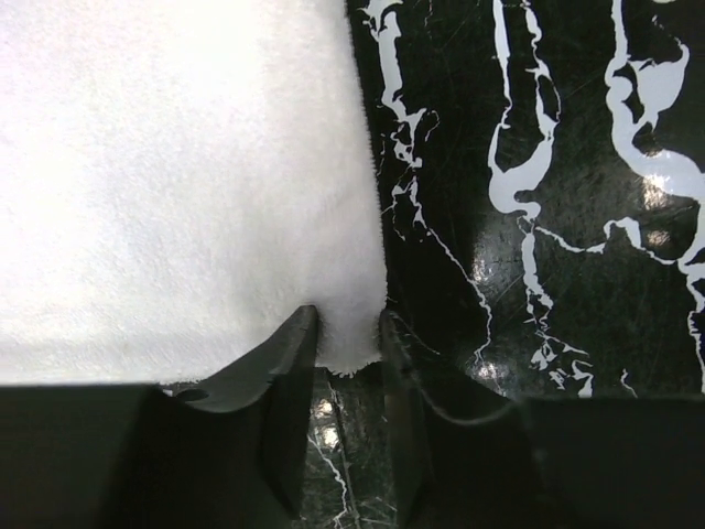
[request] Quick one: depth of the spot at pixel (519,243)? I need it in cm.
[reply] Around 14.1 cm
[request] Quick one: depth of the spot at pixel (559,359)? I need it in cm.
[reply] Around 14.5 cm
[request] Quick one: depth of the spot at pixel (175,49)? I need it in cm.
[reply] Around 14.2 cm
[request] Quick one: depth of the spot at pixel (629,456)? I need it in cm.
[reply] Around 3.1 cm
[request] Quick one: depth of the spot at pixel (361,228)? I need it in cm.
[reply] Around 14.5 cm
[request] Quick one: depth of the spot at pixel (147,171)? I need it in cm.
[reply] Around 14.9 cm
